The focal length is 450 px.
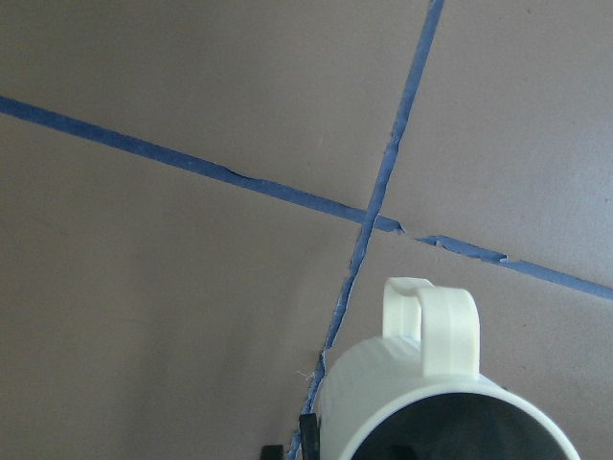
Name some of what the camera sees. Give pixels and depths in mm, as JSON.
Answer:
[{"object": "cup", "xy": [420, 393], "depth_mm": 150}]

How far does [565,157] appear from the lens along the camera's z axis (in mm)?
364

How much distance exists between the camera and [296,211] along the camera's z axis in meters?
0.319

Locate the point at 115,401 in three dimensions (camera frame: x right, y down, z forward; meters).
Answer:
(-0.133, 0.117, 0.309)

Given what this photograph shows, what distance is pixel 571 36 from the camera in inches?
13.71

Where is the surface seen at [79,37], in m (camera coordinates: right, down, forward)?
(-0.140, -0.119, 0.272)

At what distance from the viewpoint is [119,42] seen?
27.7 cm

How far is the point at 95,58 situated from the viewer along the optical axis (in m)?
0.276

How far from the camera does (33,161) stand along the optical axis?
27.7 centimetres

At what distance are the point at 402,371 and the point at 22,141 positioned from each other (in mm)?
260

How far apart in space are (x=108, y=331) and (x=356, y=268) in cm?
18.0

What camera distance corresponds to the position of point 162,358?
31.3 centimetres

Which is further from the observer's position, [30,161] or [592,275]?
[592,275]

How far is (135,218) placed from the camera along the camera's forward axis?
0.295 m

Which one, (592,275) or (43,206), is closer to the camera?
(43,206)

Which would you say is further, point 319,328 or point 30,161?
point 319,328

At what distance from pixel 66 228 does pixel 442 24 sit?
0.296 m

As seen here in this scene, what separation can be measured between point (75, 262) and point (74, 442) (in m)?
0.127
